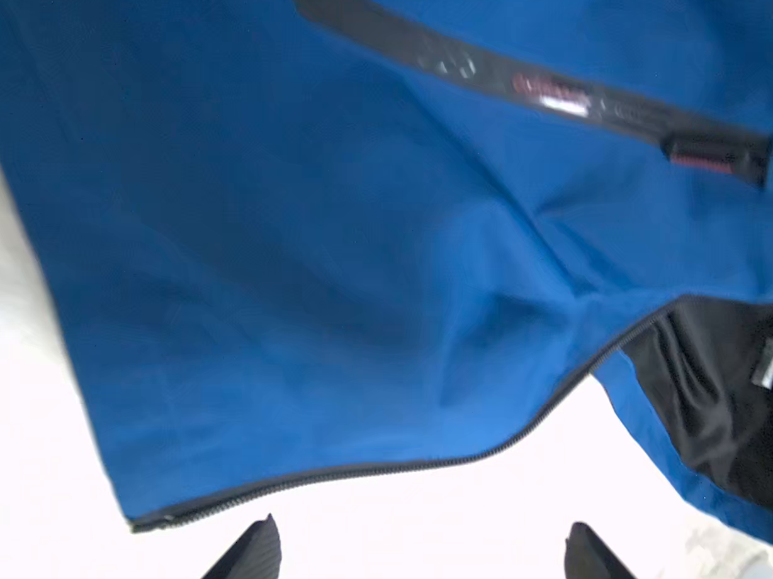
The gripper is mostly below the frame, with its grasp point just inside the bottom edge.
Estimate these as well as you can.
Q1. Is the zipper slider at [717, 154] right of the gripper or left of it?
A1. Right, I think.

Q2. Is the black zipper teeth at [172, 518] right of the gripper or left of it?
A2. Left, I think.

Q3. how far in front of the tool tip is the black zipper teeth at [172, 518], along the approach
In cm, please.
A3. About 4.1 cm along the axis.

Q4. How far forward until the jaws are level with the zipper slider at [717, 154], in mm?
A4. Around 80 mm to go.

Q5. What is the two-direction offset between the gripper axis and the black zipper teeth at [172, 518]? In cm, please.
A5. The gripper should go 8.5 cm left and 4.1 cm down.

